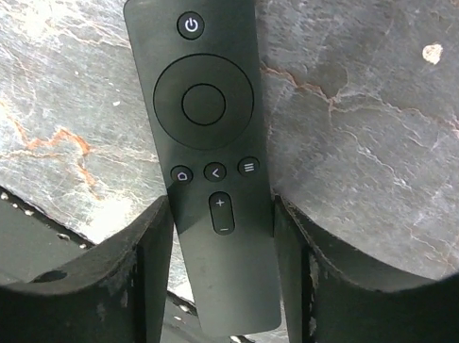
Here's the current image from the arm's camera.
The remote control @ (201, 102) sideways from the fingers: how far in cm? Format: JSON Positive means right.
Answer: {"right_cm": -0.6}
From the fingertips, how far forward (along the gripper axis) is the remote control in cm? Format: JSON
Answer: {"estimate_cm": 0.9}
